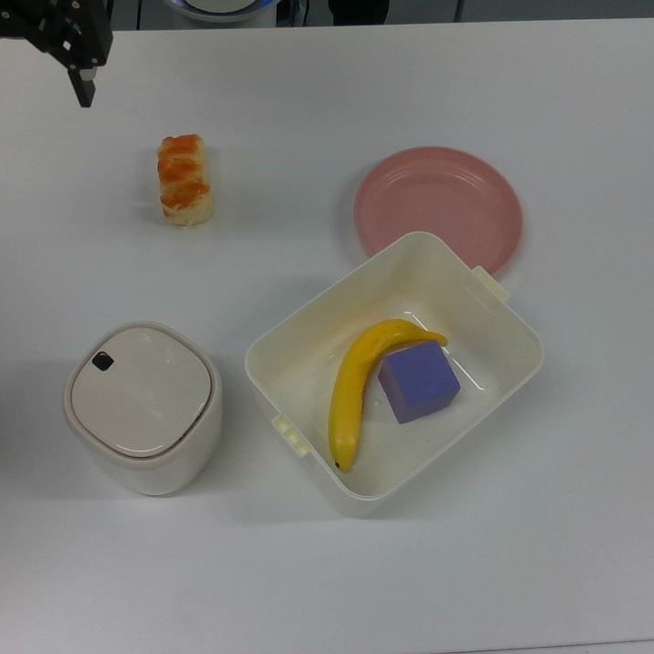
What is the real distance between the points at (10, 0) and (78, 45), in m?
0.059
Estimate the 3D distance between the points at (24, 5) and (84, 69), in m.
0.064
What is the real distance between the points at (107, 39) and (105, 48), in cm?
0.8
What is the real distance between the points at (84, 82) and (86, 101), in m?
0.017
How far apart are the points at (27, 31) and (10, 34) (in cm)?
2.0
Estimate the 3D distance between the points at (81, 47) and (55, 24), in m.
0.022
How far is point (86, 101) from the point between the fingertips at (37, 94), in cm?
4.5
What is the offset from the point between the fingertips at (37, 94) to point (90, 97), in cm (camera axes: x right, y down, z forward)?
4.4, 0.6, -1.5
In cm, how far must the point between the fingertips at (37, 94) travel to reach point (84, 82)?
5.2
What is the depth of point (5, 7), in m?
0.536
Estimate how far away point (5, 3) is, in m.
0.538
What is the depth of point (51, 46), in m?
0.560
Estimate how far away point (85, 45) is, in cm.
56.2
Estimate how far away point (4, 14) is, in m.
0.536
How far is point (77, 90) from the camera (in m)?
0.604
